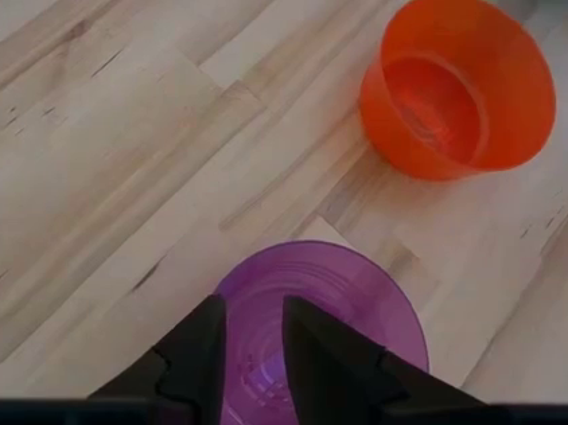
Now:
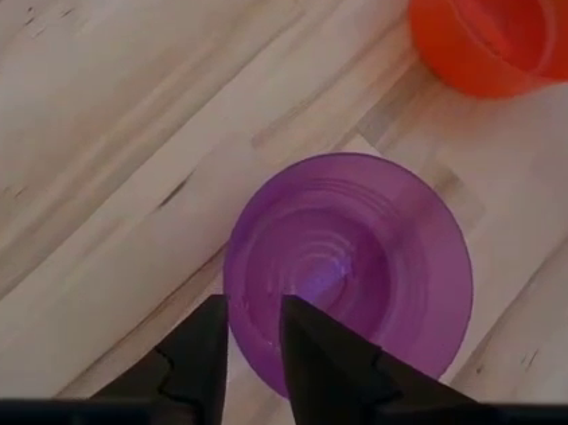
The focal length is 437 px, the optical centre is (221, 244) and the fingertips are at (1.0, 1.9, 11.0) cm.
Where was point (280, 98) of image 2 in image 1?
[246, 184]
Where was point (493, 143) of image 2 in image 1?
[442, 220]
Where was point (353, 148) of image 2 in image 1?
[314, 231]
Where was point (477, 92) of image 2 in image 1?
[424, 176]
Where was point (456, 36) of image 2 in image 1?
[401, 131]
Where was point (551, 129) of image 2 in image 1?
[493, 207]
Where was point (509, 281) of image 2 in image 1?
[466, 351]
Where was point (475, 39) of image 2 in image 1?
[416, 135]
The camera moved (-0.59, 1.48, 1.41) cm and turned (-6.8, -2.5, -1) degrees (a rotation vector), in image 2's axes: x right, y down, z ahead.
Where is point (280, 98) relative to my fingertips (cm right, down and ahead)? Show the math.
Same point in image 1: (246, 184)
Lens distortion: small
Corrected for the turn = (246, 184) rotated by (6.8, 2.5, 1) degrees = (268, 130)
Parallax in y = 130 − 98 = 32 px
Pixels from centre = 130 − 244 = -114 px
Depth = (focal length × move down − pixels from centre × move ahead) ÷ parallax = (437 × 1.48 − (-114) × 1.41) ÷ 32 = (646.76 − (-160.74)) ÷ 32 = 807.5 ÷ 32 = 25.2 cm
Right of the camera = (x − centre x) × depth ÷ focal length = (280 − 221) × 25.2 ÷ 437 = 3.4 cm
Down from the camera = (y − centre y) × depth ÷ focal length = (98 − 244) × 25.2 ÷ 437 = -8.4 cm
Offset = (right, down, depth) − fingertips = (3.4, -8.4, 25.2) − (1.0, 1.9, 11.0) = (2.4, -10.3, 14.2) cm
Would closing now pinch that exact spot? no
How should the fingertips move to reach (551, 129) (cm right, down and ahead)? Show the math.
Same point in image 1: (493, 207)
Lens distortion: small
Corrected for the turn = (493, 207) rotated by (6.8, 2.5, 1) degrees = (526, 157)
Parallax in y = 157 − 129 = 28 px
Pixels from centre = 157 − 244 = -87 px
Depth = (focal length × move down − pixels from centre × move ahead) ÷ parallax = (437 × 1.48 − (-87) × 1.41) ÷ 28 = (646.76 − (-122.67)) ÷ 28 = 769.43 ÷ 28 = 27.5 cm
Right of the camera ≈ 21.1 cm
Down from the camera ≈ -7.3 cm
Offset = (right, down, depth) − fingertips = (21.1, -7.3, 27.5) − (1.0, 1.9, 11.0) = (20.1, -9.2, 16.5) cm
Would closing now pinch that exact spot? no
